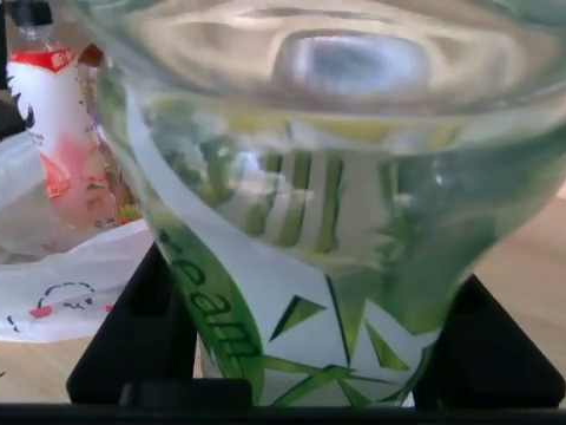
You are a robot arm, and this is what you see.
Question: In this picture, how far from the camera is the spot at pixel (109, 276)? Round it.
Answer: That's 11 in.

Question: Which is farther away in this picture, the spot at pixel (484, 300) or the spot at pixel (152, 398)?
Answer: The spot at pixel (484, 300), I'd say.

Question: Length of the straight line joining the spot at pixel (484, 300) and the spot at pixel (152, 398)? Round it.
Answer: Best guess: 3 in.

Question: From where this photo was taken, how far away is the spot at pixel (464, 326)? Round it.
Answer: 3 in from the camera.

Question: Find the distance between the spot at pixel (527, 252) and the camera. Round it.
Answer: It's 16 in away.

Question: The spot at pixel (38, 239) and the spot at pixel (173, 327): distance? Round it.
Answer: 14 in or so.

